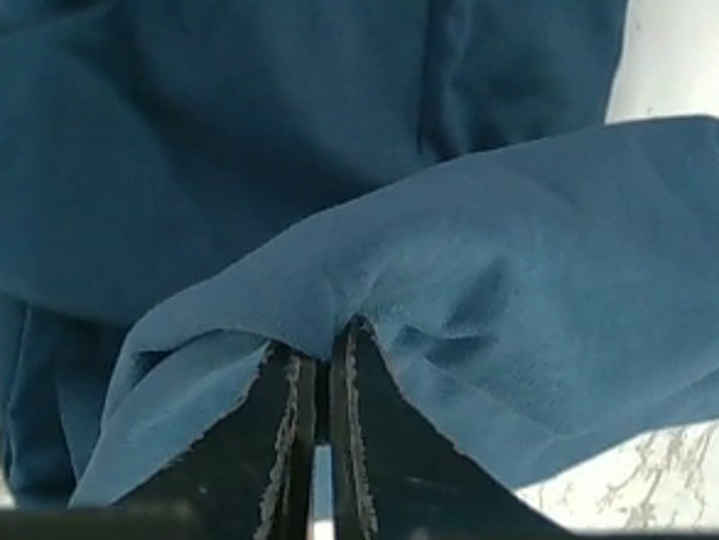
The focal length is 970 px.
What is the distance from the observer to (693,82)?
1.278 ft

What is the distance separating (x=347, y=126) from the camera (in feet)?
0.92

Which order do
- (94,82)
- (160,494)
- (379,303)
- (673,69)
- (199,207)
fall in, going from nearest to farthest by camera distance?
1. (160,494)
2. (379,303)
3. (94,82)
4. (199,207)
5. (673,69)

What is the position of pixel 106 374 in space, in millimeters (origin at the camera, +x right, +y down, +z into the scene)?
(-70, 29, 265)

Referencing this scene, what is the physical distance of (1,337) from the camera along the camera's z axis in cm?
26.0

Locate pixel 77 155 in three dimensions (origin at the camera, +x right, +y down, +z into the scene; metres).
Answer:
(-0.071, -0.029, 0.239)

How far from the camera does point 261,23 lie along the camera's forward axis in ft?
0.83

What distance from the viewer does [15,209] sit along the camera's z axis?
0.23 m

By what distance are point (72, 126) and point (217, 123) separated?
4.0 cm

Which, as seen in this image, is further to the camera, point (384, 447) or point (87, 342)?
point (87, 342)

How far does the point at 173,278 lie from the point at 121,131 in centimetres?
4.2

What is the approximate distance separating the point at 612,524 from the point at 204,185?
30.6cm

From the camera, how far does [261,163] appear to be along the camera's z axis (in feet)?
0.88

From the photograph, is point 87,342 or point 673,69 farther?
point 673,69

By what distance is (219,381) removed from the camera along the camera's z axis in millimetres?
142

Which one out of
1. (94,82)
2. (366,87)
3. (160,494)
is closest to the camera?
(160,494)

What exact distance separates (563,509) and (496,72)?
0.23 m

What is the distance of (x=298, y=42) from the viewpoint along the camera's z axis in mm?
262

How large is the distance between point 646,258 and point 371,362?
0.292 ft

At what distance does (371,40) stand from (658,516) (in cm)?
32.4

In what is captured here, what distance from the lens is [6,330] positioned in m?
0.26

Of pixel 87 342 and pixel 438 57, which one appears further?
pixel 438 57

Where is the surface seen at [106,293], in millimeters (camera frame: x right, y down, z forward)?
(-67, 6, 252)
